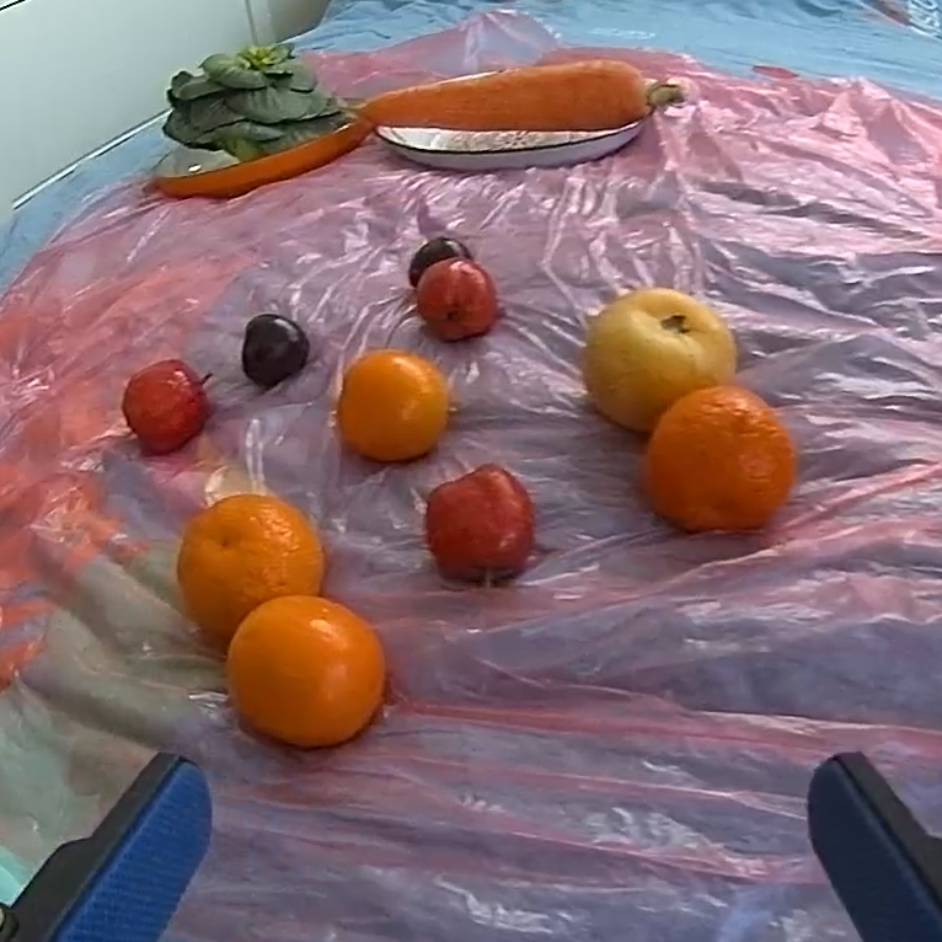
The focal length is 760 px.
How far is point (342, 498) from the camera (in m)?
0.243
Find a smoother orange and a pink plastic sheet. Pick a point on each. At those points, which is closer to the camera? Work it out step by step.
Smoother orange: at (301, 670), depth ≈ 18.0 cm
Pink plastic sheet: at (562, 836), depth ≈ 15.9 cm
Compare the depths: 15.9 < 18.0
Closer: pink plastic sheet
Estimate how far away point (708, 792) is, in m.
0.162
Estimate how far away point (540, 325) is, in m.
0.289
